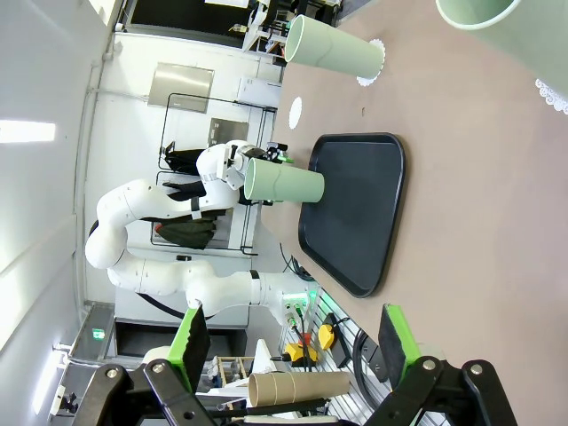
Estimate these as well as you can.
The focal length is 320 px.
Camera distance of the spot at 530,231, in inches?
about 9.6 in

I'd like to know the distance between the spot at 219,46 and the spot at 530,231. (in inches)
about 177.4 in

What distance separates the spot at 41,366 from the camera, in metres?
about 2.635 m

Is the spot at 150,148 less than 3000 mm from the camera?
no

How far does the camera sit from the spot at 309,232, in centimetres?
about 73.5 cm

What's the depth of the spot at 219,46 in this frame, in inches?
about 151.8 in

